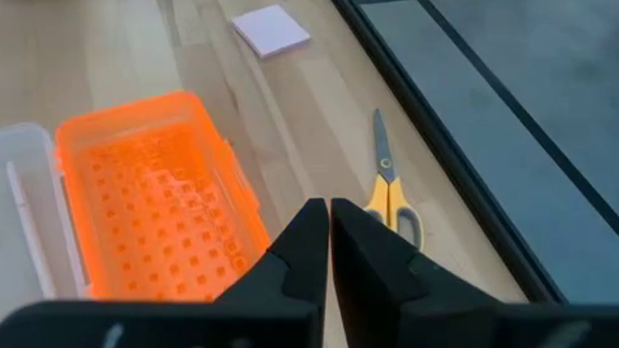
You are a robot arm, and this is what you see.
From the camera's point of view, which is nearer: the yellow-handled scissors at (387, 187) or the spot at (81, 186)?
spot at (81, 186)
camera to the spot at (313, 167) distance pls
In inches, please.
16.9
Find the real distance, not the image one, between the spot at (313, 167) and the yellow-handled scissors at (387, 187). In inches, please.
3.1
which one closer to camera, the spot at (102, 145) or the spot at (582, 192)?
spot at (102, 145)
